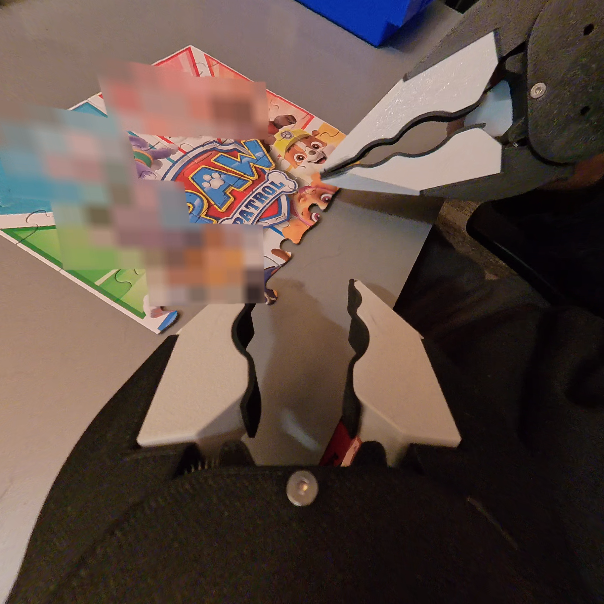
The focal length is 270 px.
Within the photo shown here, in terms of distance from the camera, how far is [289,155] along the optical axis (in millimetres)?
226

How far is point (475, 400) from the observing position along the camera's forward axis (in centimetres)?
7.0

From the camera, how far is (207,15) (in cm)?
28.4

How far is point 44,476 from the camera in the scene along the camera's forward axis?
12.0 cm

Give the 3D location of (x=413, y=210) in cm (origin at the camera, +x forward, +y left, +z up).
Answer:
(22.6, -9.6, 7.8)

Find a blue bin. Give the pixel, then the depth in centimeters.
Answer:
[360, 9], 30.0 centimeters

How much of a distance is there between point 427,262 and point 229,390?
0.880ft

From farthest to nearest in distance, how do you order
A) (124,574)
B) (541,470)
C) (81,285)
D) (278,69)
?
1. (278,69)
2. (81,285)
3. (541,470)
4. (124,574)

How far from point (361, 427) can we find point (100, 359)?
141 mm

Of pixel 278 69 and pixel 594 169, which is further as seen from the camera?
pixel 278 69

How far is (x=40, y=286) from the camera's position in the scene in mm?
152

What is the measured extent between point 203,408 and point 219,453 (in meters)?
0.012

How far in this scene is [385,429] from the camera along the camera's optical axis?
0.065m

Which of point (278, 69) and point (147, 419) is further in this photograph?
point (278, 69)

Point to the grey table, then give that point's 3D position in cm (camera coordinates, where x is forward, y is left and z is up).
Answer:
[51, 349], at (14.0, 12.9, -2.5)

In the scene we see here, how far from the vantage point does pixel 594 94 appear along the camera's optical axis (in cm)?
11.9

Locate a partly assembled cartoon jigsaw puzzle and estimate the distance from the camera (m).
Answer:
(230, 181), 0.204 m

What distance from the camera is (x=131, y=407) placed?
69 mm

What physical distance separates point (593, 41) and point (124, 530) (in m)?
0.227

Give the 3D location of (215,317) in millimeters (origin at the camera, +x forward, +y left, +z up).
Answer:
(103, 33, -6)
